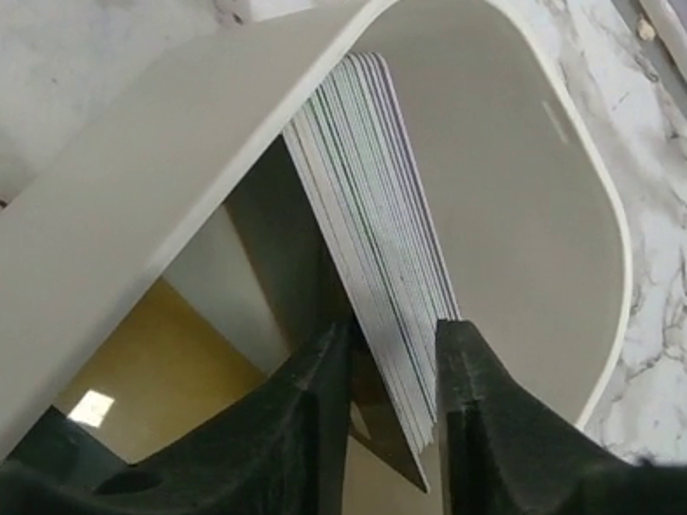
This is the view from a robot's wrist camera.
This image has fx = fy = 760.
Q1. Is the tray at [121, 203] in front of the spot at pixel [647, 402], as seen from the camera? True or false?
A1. true

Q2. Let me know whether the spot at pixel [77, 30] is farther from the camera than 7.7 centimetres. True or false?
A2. true

